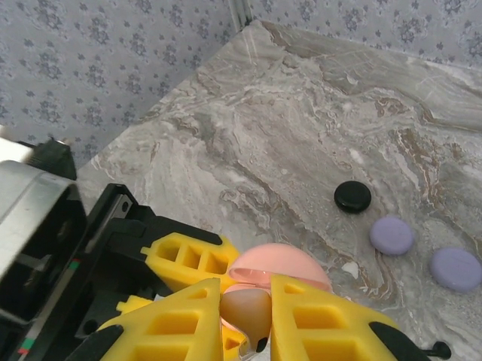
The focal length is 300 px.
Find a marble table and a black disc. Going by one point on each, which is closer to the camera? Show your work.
Marble table: pixel (301, 113), depth ≈ 53.8 cm
Black disc: pixel (353, 197), depth ≈ 40.3 cm
Depths: 40.3 < 53.8
Closer to the camera: black disc
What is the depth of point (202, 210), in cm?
47.4
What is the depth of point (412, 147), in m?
0.45
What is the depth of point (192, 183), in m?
0.51
